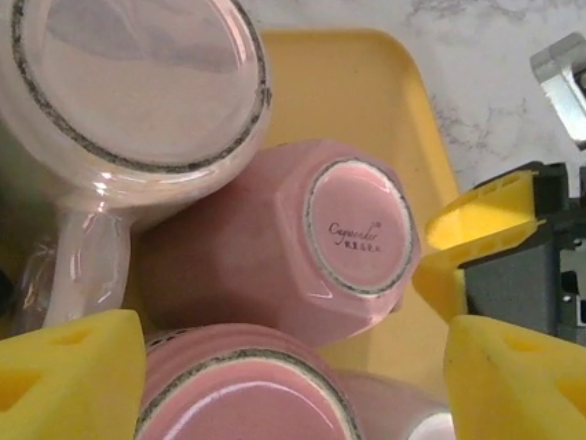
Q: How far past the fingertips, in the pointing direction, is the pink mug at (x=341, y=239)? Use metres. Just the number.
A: 0.075
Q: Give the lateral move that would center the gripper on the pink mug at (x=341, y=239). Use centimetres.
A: right: 1.4
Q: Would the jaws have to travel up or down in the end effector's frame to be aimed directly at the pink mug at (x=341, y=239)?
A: down
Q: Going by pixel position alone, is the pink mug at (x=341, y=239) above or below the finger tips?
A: above
